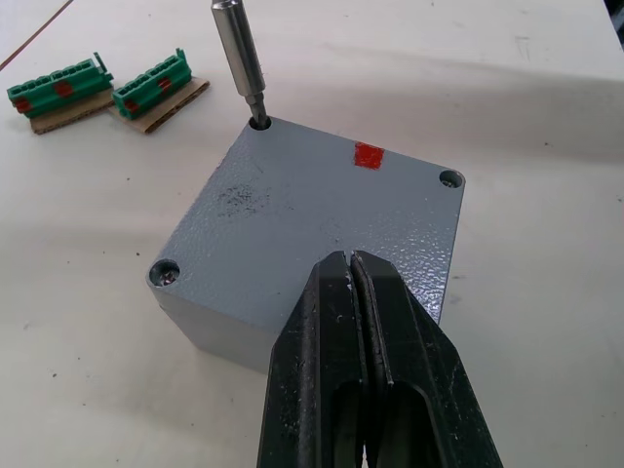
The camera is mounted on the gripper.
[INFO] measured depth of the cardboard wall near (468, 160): No cardboard wall in view
[INFO] proximity winner point (80, 264) vs the lid near (312, 205): The lid near (312, 205)
